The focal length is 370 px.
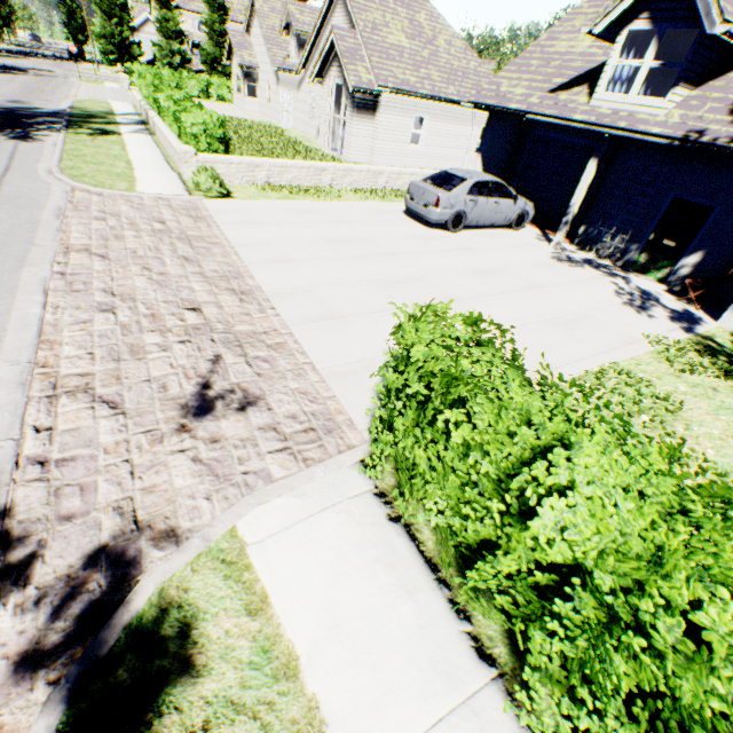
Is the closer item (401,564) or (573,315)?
(401,564)

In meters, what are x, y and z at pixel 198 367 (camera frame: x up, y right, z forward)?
(-0.01, -2.22, 4.85)

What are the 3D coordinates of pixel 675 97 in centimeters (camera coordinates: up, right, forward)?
(666, 766, 909)

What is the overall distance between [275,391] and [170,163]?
12.9m

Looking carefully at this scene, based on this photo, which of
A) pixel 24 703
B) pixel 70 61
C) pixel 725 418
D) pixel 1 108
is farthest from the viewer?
pixel 70 61

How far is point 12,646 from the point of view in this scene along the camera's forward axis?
2441mm

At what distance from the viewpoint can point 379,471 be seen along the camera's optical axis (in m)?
3.94

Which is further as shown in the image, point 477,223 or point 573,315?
point 477,223

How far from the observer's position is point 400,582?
3.06 meters

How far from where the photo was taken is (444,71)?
19953mm

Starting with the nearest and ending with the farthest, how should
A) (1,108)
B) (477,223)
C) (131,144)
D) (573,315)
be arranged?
(573,315), (477,223), (131,144), (1,108)

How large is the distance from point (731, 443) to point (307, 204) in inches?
461

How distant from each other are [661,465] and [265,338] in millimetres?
4905

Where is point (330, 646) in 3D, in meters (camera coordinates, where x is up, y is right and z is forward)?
(-2.02, -0.26, 2.64)

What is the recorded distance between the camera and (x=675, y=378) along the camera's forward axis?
661cm

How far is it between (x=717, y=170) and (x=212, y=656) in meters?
14.0

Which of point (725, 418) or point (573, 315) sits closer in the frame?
point (725, 418)

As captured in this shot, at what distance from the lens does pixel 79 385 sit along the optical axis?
14.2 ft

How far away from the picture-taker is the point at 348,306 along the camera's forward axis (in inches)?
271

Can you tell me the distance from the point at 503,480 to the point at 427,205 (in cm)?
1066

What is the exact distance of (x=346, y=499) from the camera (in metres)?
3.60

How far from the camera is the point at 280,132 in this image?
2512cm

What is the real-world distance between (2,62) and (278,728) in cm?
5688
